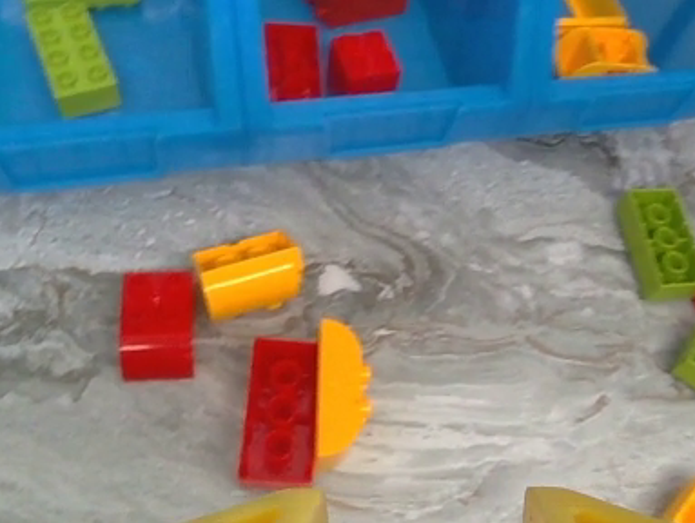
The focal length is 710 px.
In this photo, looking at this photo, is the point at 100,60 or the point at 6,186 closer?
the point at 6,186

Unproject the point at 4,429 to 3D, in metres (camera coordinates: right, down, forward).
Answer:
(-0.149, 0.073, 0.323)

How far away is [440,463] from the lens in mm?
335

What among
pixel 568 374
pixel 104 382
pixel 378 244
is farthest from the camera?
pixel 378 244

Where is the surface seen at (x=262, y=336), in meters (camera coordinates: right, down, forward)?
(-0.041, 0.037, 0.356)

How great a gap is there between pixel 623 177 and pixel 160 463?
312 mm

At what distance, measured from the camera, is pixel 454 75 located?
1.458ft

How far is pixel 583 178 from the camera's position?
1.406ft

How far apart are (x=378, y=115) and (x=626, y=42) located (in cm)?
18.6

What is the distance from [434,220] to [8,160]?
21.4 centimetres

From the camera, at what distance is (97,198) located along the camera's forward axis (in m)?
0.384

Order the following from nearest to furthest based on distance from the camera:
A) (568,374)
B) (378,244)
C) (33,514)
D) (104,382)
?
(33,514) → (104,382) → (568,374) → (378,244)

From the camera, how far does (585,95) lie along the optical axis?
0.387 m

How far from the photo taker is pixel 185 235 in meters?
0.379

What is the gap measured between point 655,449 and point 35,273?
0.321 m

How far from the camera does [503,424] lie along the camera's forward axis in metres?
0.348

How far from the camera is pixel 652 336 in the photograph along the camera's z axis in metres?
0.381

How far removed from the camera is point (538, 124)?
398 mm

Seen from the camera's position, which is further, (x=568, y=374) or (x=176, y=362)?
(x=568, y=374)

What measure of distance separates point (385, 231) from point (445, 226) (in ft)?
0.115

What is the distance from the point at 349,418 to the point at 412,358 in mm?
63

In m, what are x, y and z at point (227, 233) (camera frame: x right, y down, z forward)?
(-0.062, -0.015, 0.382)

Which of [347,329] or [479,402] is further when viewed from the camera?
[479,402]
